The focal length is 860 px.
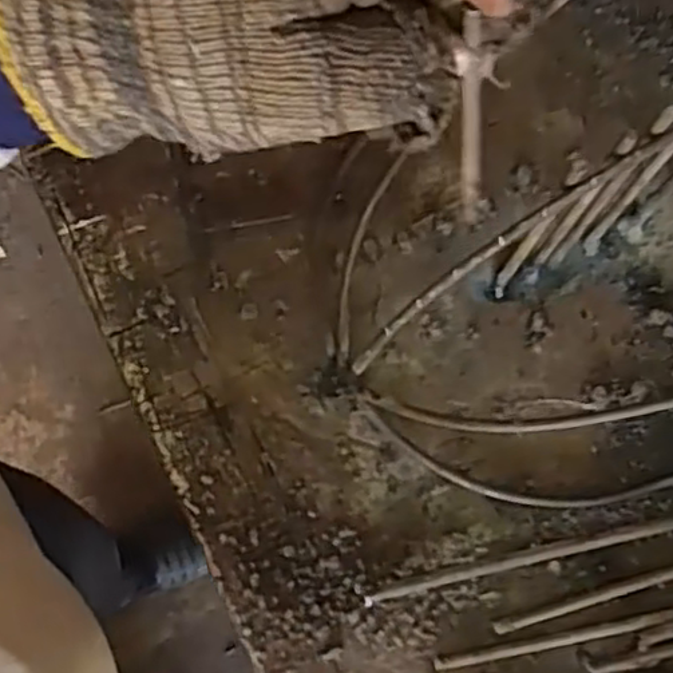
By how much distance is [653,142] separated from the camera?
32.8 centimetres

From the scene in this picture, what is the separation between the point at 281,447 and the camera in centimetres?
38.7

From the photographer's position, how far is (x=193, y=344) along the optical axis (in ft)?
1.304

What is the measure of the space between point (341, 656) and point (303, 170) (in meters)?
0.229

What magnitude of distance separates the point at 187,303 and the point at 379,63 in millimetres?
178

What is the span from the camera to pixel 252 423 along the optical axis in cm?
38.9

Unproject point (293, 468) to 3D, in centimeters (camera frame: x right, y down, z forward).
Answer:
(-1.9, 6.0, 38.5)

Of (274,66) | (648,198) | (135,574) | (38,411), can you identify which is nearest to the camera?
(274,66)

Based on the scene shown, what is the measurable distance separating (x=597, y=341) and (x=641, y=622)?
0.132 metres

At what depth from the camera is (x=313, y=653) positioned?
36.2 cm

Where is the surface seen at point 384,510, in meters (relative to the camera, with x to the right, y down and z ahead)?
(0.022, 0.079, 0.386)

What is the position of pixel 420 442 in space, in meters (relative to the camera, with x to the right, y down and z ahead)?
(0.039, 0.049, 0.396)

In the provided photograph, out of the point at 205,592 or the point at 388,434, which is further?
the point at 205,592

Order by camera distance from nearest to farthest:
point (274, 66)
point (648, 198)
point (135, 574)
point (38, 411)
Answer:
point (274, 66), point (648, 198), point (135, 574), point (38, 411)

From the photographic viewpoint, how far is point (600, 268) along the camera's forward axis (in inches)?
17.14

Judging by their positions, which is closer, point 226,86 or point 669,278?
point 226,86

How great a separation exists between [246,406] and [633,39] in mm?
296

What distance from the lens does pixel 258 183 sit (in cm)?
42.6

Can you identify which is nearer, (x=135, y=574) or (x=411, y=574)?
(x=411, y=574)

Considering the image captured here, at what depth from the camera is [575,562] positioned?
385mm

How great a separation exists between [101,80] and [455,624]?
0.263 meters

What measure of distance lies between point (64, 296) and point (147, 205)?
3.226 ft

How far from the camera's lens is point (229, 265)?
41.0cm
